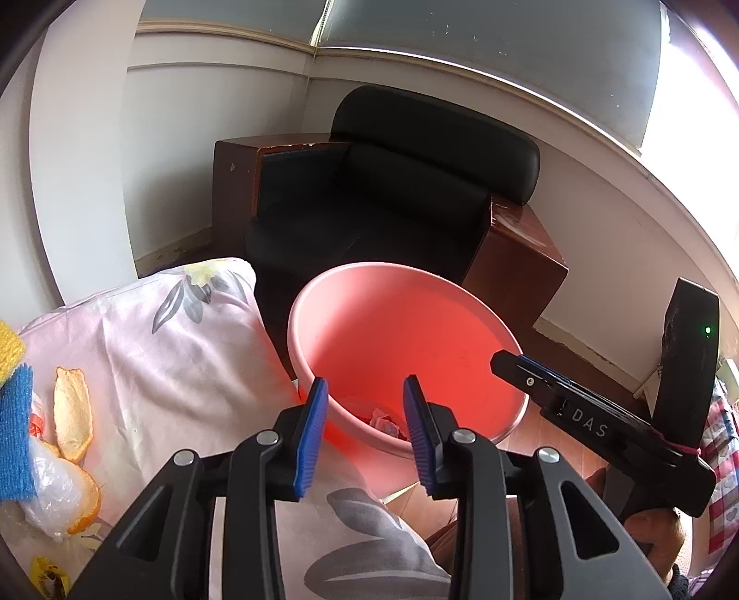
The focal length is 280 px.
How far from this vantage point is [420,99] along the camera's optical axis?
0.850 meters

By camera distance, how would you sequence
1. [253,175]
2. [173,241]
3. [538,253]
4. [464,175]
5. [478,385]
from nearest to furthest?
[478,385] → [538,253] → [253,175] → [464,175] → [173,241]

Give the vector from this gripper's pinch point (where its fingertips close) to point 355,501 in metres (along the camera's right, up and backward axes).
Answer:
(-0.006, -0.082, -0.018)

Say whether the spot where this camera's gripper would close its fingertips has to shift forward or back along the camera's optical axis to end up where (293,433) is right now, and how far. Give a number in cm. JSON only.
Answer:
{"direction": "back", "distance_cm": 5.0}

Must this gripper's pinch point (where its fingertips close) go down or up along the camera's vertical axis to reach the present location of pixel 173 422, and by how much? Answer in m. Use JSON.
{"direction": "down", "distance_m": 0.044}

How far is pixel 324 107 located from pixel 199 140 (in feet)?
2.172

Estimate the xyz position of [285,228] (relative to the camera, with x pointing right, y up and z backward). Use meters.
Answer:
(-0.204, 0.213, -0.676)

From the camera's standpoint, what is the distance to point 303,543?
0.415 feet

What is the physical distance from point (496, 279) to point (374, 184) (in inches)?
24.59

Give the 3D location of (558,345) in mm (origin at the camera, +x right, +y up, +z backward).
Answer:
(999, -166, -1231)

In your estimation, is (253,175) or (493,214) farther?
(253,175)

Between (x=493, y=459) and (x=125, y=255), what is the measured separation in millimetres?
944

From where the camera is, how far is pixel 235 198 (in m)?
0.666

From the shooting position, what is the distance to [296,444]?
75mm

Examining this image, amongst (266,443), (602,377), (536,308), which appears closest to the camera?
(266,443)

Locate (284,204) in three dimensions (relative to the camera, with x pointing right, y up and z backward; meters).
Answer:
(-0.244, 0.322, -0.778)

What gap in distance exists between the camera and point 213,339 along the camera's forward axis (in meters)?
0.221

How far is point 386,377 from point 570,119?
1.141 metres

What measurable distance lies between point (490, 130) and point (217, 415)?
1101 millimetres

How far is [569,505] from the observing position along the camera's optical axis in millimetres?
48

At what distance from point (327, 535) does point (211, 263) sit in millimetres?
273

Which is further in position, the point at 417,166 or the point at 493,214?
the point at 417,166

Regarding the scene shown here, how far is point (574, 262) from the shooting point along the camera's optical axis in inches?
39.43

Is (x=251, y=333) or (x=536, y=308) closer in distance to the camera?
(x=251, y=333)

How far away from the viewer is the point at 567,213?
0.908 m

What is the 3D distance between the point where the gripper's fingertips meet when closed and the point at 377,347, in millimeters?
239

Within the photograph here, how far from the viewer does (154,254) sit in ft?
2.975
